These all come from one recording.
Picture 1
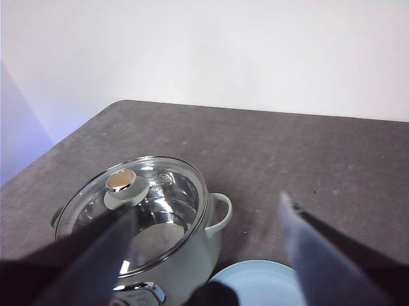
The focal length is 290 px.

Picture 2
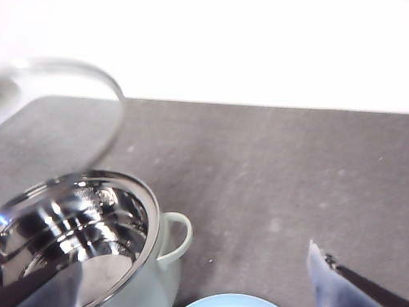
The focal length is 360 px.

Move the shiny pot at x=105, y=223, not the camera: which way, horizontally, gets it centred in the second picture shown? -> right
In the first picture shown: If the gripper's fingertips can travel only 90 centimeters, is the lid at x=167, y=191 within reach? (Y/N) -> Y
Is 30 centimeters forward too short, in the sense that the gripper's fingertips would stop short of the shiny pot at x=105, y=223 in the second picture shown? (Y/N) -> Y
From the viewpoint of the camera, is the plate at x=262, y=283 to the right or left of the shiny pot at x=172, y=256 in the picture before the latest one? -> right
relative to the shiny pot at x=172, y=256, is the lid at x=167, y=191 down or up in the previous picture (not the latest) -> up
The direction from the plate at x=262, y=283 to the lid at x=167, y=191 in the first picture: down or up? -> up
